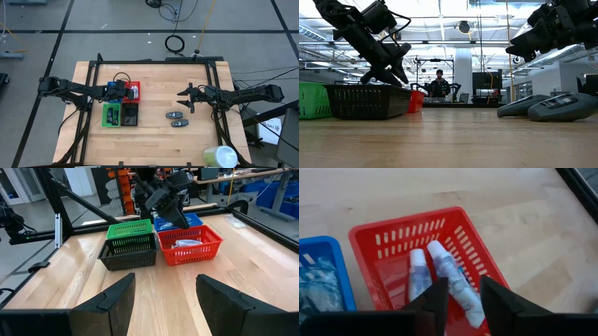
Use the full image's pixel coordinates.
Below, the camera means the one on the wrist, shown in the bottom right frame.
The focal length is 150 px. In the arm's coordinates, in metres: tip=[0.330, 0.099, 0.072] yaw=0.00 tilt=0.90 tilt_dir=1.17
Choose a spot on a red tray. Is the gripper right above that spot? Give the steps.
Red tray: at (364, 238)
Going straight down, the gripper lands at: (428, 297)
Error right in the image ≈ -0.073 m
Error up in the image ≈ 0.034 m
Image right, in the arm's axes = (cos(yaw), sin(yaw)) = (cos(0.00), sin(0.00)) = (1.000, 0.000)
Image up, in the arm's axes = (-sin(yaw), cos(yaw)) = (0.000, 1.000)
Move = error right · image right + error up · image up = -0.073 · (1.000, 0.000) + 0.034 · (0.000, 1.000) = (-0.073, 0.034) m
New position = tip + move = (0.330, 0.099) + (-0.073, 0.034) = (0.257, 0.133) m
Distance to move = √((-0.073)² + 0.034²) = 0.081 m
Lined up (within 0.02 m)? 0.081 ≥ 0.02, so no
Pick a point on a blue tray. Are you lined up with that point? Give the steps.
Blue tray: at (338, 261)
Going straight down, the gripper lands at: (428, 297)
Error right in the image ≈ -0.082 m
Error up in the image ≈ 0.007 m
Image right, in the arm's axes = (cos(yaw), sin(yaw)) = (cos(0.00), sin(0.00)) = (1.000, 0.000)
Image up, in the arm's axes = (-sin(yaw), cos(yaw)) = (0.000, 1.000)
Move = error right · image right + error up · image up = -0.082 · (1.000, 0.000) + 0.007 · (0.000, 1.000) = (-0.082, 0.007) m
New position = tip + move = (0.330, 0.099) + (-0.082, 0.007) = (0.248, 0.106) m
Distance to move = √((-0.082)² + 0.007²) = 0.082 m
Lined up (within 0.02 m)? 0.082 ≥ 0.02, so no
